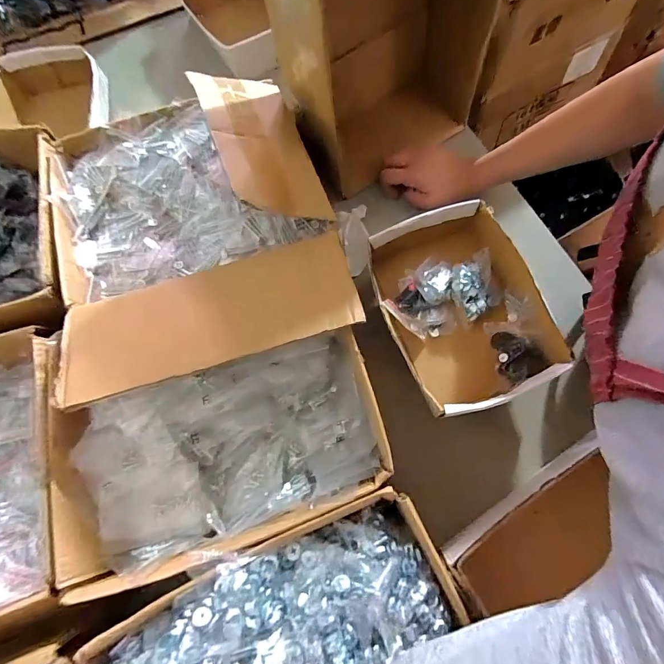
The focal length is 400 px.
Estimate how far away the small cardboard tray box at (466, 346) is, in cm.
48.9
